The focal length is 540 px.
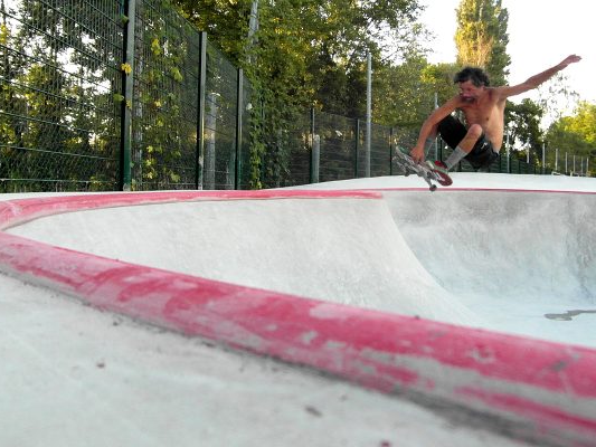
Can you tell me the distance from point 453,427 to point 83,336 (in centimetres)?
67

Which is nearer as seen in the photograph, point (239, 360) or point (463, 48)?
point (239, 360)

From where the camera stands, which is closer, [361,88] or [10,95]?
[10,95]

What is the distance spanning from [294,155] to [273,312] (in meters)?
12.8

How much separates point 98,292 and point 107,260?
172 mm

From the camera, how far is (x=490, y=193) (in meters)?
6.64

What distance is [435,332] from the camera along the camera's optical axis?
68 centimetres

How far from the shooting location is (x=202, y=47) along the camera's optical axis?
7.76 meters

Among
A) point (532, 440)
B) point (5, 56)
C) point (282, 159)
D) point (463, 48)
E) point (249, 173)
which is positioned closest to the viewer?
point (532, 440)

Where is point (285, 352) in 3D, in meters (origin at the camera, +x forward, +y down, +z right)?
(0.76, 0.18, -0.02)

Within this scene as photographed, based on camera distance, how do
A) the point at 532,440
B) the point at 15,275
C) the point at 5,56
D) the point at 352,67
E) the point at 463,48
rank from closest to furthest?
the point at 532,440 < the point at 15,275 < the point at 5,56 < the point at 352,67 < the point at 463,48

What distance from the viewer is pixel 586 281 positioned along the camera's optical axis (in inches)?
232

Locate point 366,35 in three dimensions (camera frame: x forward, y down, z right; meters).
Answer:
(27.37, -9.58, 3.46)

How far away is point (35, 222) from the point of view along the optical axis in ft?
7.64

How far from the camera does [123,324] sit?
988 mm

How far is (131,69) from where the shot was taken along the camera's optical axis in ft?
18.2

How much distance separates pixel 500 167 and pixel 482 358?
1310 inches

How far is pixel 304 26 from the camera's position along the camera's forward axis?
23886mm

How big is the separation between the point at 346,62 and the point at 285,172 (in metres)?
15.9

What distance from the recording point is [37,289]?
1254 mm

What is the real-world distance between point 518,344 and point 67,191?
4.73 m

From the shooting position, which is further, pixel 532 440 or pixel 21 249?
pixel 21 249

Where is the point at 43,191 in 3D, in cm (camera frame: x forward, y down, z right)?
(451, -27, -216)
